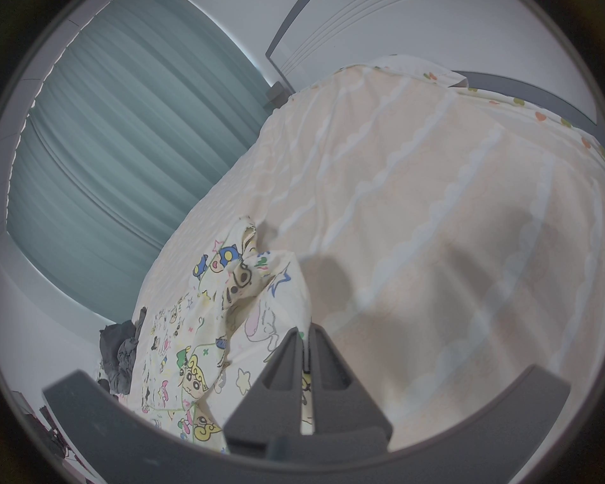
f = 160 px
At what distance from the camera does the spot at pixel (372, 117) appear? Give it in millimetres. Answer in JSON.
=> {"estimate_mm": 194}
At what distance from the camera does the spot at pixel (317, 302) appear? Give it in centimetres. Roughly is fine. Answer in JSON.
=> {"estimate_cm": 14}
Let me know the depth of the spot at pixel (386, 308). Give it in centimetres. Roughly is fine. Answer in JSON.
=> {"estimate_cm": 10}
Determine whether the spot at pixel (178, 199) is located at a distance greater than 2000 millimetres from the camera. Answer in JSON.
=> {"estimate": false}
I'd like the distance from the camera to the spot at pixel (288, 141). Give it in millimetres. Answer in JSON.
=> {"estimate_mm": 319}
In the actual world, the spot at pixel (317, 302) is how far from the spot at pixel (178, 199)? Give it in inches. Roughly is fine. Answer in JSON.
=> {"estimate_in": 62}
